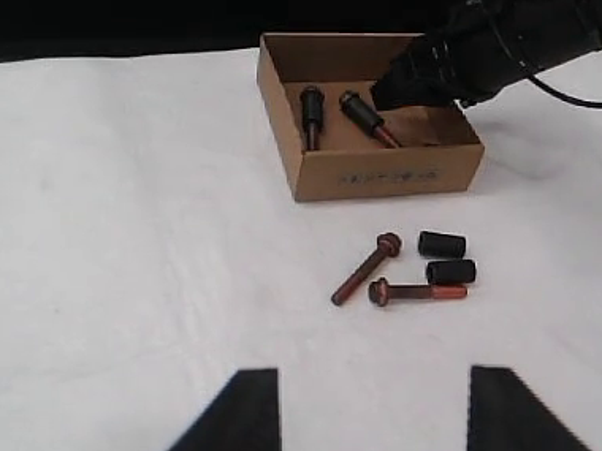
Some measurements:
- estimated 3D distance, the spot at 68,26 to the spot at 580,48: 16.5 inches.
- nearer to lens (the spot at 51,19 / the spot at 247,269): The spot at 247,269.
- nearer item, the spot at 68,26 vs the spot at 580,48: The spot at 580,48.
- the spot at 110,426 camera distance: 17.8 inches.
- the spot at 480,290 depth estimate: 21.7 inches.
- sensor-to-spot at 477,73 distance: 20.1 inches.
